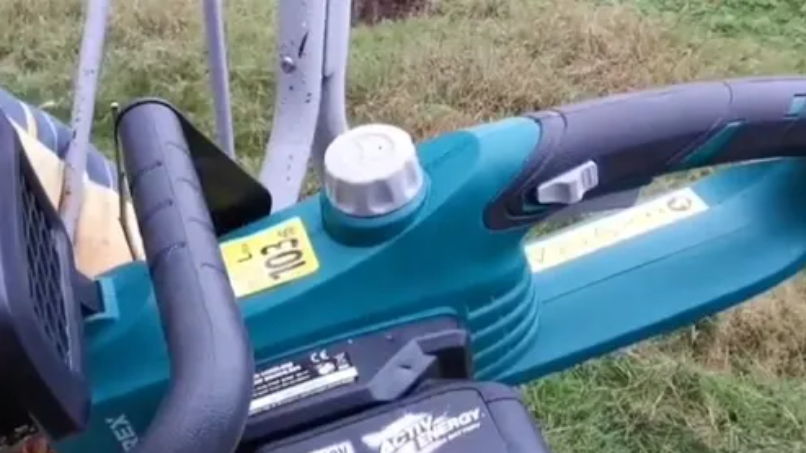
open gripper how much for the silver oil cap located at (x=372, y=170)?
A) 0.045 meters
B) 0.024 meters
A

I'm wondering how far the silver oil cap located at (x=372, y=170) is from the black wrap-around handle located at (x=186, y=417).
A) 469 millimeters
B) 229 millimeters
B

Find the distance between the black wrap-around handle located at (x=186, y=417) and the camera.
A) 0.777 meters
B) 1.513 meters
A

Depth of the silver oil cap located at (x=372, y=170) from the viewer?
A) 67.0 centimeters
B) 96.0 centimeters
B

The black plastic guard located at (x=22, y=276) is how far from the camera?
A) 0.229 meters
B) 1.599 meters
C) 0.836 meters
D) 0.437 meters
C

